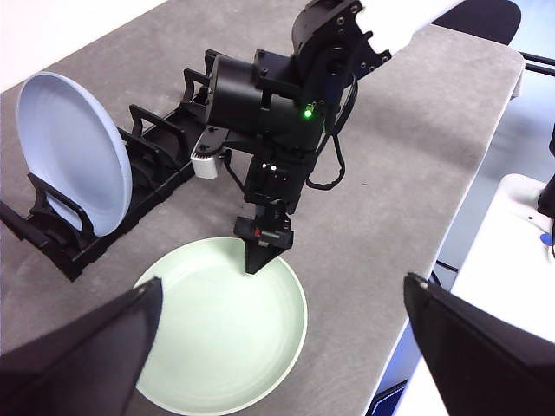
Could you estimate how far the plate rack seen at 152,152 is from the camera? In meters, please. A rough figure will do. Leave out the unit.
0.52
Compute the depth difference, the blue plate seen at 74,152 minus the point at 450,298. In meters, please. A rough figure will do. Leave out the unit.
0.38
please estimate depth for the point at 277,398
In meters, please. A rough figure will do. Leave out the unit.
0.40
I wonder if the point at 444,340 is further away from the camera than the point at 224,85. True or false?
False.
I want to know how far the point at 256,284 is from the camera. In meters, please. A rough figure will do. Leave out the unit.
0.47
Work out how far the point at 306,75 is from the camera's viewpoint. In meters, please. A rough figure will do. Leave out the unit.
0.32
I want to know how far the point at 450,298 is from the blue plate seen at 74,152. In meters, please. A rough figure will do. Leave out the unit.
0.50
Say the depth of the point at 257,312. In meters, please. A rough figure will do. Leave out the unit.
0.45
